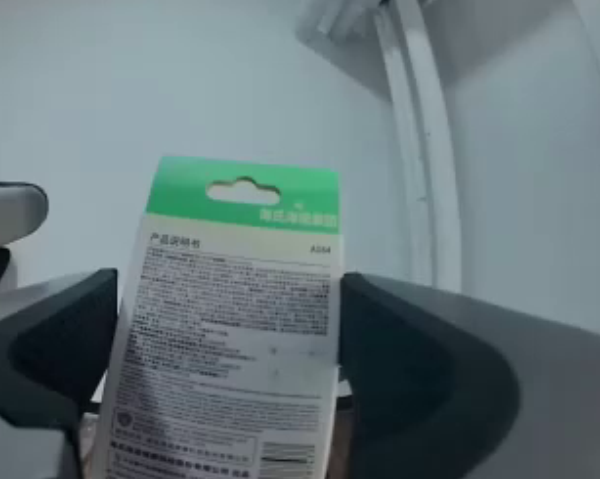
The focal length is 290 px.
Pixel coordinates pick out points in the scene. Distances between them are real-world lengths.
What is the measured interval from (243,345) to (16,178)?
5.541 ft

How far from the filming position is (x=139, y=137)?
3.873 ft

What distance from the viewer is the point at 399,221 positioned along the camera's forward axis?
1.525 m

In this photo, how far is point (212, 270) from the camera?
8.7 cm

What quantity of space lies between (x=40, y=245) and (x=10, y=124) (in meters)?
0.673

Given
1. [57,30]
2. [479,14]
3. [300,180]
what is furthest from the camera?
[57,30]

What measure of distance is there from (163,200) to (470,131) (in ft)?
4.175

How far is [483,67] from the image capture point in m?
0.903

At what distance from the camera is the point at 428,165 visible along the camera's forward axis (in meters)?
1.103

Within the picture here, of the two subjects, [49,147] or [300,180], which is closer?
[300,180]

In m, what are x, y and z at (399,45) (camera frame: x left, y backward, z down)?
(-0.456, -1.051, -0.762)

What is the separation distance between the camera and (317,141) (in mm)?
1386

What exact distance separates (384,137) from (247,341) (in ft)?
5.080

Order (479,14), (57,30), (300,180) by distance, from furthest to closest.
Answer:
(57,30)
(479,14)
(300,180)

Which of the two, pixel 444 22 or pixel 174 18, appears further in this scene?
pixel 174 18

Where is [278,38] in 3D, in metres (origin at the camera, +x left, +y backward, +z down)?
(0.076, -1.287, -1.025)

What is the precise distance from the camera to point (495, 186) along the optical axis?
1020 mm

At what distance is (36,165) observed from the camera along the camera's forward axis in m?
1.066

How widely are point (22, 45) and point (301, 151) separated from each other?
170.7 centimetres

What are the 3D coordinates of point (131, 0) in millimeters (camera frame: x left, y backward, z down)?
(892, -1063, -1250)

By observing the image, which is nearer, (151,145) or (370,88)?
(151,145)

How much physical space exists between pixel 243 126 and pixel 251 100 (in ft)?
0.451

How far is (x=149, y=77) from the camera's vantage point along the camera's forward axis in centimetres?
115.2
